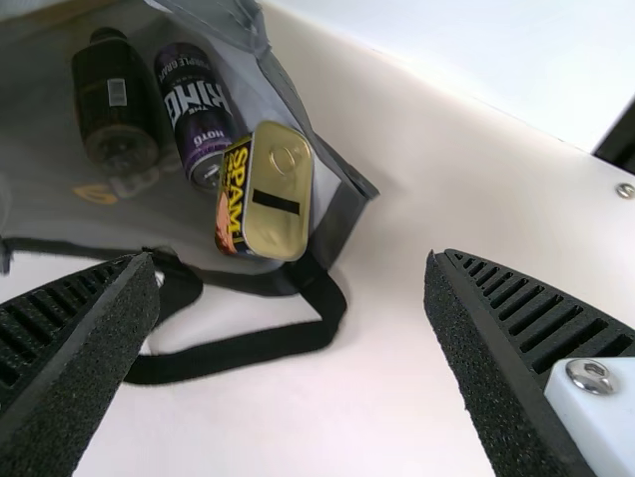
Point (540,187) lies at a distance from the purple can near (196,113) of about 29 centimeters.
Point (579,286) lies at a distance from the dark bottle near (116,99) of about 41 centimeters.
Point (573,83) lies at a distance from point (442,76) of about 12 centimeters.
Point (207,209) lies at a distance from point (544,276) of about 28 centimeters.
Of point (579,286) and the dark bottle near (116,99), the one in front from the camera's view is point (579,286).
